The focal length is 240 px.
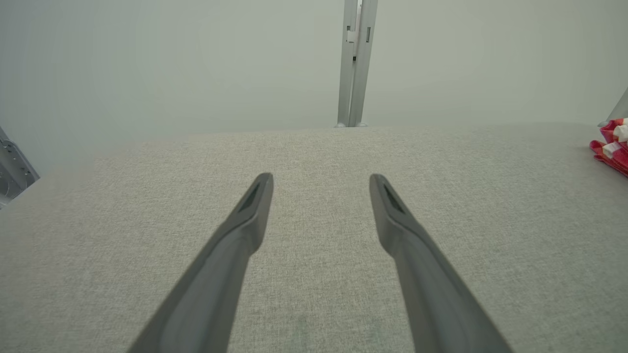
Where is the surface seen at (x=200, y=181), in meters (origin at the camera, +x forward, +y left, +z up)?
(0.282, 0.133, -0.016)

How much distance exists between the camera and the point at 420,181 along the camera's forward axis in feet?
0.921

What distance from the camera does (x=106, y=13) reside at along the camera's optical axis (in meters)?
0.521

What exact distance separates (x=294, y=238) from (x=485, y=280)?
0.518 feet

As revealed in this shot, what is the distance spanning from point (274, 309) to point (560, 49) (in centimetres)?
101.9

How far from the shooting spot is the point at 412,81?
685 mm

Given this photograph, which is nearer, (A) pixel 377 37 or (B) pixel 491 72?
(A) pixel 377 37

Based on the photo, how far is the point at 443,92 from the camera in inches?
28.12

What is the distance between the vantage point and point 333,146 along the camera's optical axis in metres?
0.357

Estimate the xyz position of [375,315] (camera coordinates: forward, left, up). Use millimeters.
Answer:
(165, -43, -103)

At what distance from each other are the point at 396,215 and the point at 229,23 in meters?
0.641

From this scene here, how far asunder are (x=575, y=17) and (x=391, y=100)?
1.841ft

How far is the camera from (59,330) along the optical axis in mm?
153

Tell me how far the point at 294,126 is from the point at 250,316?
0.608 meters

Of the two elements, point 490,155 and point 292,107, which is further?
point 292,107

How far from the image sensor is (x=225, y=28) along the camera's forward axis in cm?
56.7

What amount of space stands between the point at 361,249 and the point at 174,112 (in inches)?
26.46

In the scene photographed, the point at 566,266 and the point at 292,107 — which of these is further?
the point at 292,107

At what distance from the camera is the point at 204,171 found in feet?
0.983

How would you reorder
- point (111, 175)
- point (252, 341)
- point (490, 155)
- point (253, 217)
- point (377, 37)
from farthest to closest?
1. point (377, 37)
2. point (490, 155)
3. point (111, 175)
4. point (252, 341)
5. point (253, 217)

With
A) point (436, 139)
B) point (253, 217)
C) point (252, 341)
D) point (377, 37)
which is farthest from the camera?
point (377, 37)

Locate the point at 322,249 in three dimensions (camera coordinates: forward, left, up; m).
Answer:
(0.205, -0.008, -0.070)

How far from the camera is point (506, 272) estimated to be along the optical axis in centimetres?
18.9
